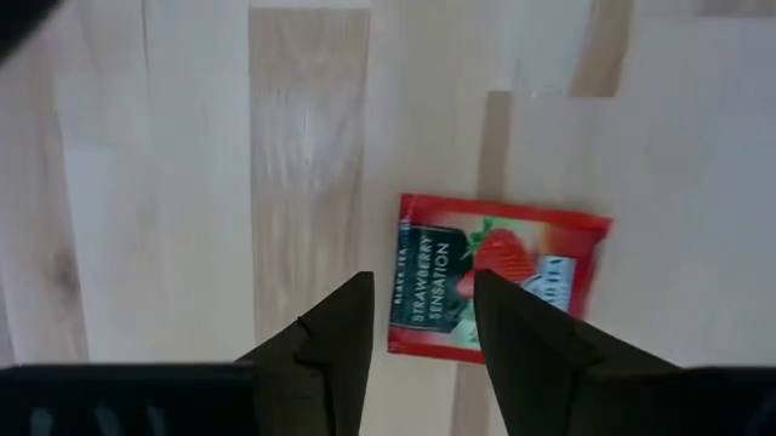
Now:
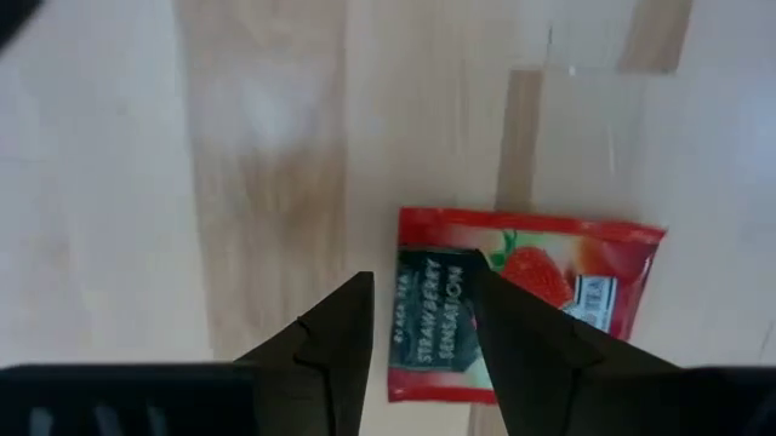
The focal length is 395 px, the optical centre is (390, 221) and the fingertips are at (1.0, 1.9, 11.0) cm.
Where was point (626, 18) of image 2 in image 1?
[574, 56]
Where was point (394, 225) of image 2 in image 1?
[396, 209]
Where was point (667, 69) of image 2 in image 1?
[609, 94]
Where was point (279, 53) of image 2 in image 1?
[319, 78]
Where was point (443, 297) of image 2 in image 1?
[433, 267]
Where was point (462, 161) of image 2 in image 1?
[450, 159]
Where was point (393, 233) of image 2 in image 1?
[395, 215]
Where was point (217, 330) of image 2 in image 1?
[261, 291]
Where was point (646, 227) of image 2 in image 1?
[597, 216]
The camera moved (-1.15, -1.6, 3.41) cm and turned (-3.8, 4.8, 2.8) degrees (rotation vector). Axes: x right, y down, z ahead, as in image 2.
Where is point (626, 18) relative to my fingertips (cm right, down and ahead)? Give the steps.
Same point in image 1: (574, 56)
Lens distortion: small
With the camera's turn undone = (574, 56) rotated by (3.8, -4.8, -2.8) degrees = (531, 23)
Shift in x = 531 - 626 = -95 px
Pixels from centre = 531 - 390 = 141 px
Depth = (focal length · move right - pixels from centre · move ahead) / shift = (395 · (-1.15) - 141 · 3.41) / (-95) = (-454.25 - 480.81) / (-95) = -935.06 / (-95) = 9.8 cm
Right of the camera = (x - centre x) · depth / focal length = (626 - 390) · 9.8 / 395 = 5.9 cm
Down from the camera = (y - centre y) · depth / focal length = (18 - 221) · 9.8 / 395 = -5.0 cm
From the fingertips = (right, down, depth) - fingertips = (5.9, -5.0, 9.8) - (1.0, 1.9, 11.0) = (4.9, -6.9, -1.2) cm
Between the fingers? no
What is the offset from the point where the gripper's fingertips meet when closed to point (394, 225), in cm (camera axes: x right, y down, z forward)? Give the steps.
Same point in image 1: (396, 209)
Lens distortion: small
With the camera's turn undone = (396, 209) rotated by (3.8, -4.8, -2.8) degrees = (362, 183)
Shift in y = 183 - 225 = -42 px
Pixels from centre = 183 - 221 = -38 px
Depth = (focal length · move down - pixels from centre · move ahead) / shift = (395 · (-1.6) - (-38) · 3.41) / (-42) = (-632 - (-129.58)) / (-42) = -502.42 / (-42) = 12.0 cm
Right of the camera = (x - centre x) · depth / focal length = (394 - 390) · 12.0 / 395 = 0.1 cm
Down from the camera = (y - centre y) · depth / focal length = (225 - 221) · 12.0 / 395 = 0.1 cm
From the fingertips = (right, down, depth) - fingertips = (0.1, 0.1, 12.0) - (1.0, 1.9, 11.0) = (-0.9, -1.8, 1.0) cm
Between the fingers? no
